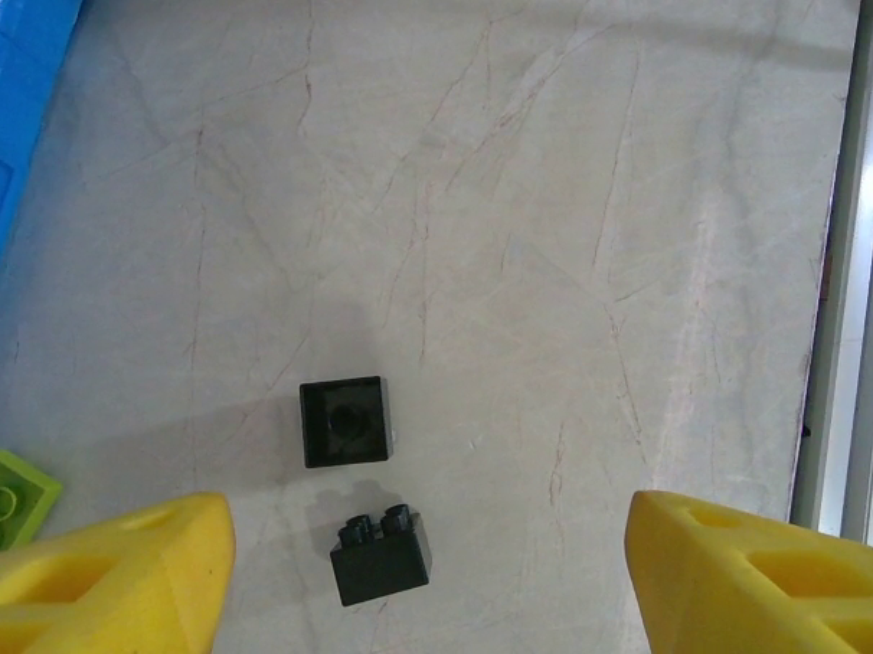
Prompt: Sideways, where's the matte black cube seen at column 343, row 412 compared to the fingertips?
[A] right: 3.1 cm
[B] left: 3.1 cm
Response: B

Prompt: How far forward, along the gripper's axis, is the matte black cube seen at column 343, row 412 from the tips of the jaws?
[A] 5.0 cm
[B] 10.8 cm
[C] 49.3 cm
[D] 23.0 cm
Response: B

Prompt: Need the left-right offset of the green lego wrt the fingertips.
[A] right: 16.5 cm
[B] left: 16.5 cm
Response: B

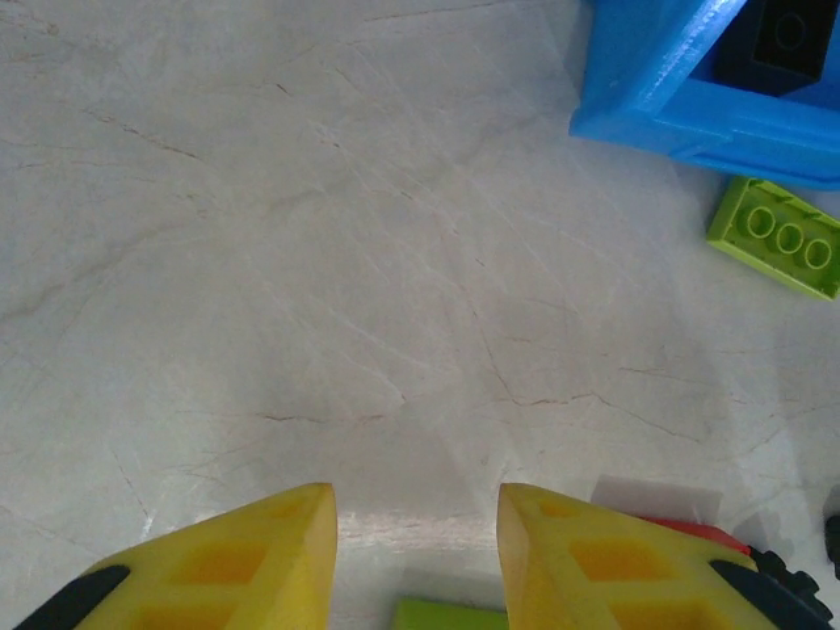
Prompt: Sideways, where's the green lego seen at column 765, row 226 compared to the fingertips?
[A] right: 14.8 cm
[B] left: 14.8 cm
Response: A

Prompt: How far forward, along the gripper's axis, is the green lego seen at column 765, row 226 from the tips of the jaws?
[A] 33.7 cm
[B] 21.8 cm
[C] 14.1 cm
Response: C

